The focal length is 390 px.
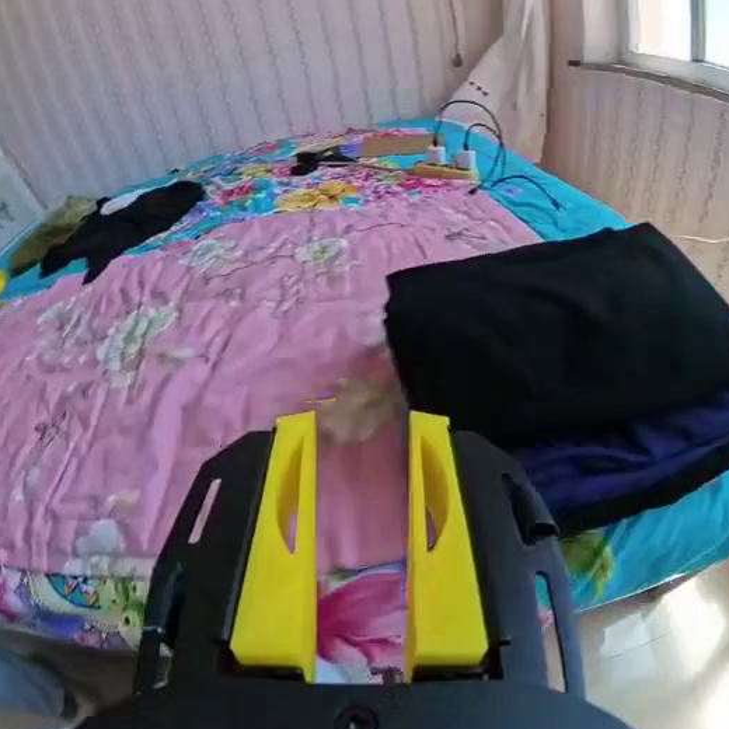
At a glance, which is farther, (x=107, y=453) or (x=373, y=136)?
(x=373, y=136)

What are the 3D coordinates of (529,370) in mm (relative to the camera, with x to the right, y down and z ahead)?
(118, 2, 270)

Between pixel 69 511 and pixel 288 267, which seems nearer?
pixel 69 511

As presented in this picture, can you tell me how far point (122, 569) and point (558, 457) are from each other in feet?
1.27

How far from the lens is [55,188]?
148.7 cm

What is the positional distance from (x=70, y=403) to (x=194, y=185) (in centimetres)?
87.8

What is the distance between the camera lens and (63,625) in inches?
10.35

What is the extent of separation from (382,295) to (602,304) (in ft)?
1.01

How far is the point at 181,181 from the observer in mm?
1098

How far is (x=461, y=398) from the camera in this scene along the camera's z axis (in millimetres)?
277

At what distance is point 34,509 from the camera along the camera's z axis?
328 millimetres

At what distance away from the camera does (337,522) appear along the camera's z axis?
0.30 metres

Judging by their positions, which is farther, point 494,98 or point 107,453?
point 494,98

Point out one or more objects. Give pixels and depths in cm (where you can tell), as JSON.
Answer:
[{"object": "floor", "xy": [693, 669]}, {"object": "bed", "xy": [244, 304], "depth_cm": 55.2}, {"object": "folded black garment", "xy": [567, 325], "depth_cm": 28.1}]

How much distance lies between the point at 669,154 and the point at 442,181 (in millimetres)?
830

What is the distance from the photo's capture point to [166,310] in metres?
0.59

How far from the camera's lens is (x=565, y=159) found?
1531mm

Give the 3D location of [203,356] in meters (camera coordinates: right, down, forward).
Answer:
(-0.200, -0.013, 0.469)
